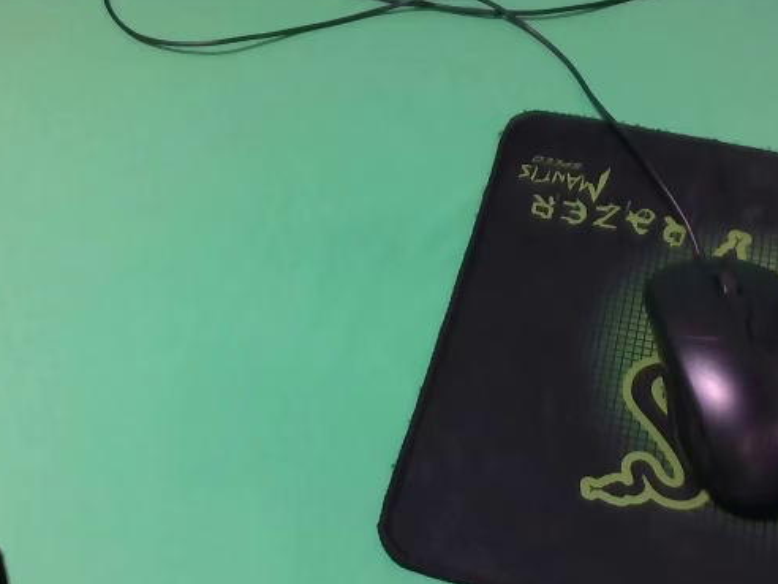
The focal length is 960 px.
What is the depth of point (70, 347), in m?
0.421
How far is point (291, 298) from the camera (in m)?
0.432
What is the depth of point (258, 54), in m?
0.517
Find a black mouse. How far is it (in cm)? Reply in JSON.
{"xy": [739, 386], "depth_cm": 35.9}
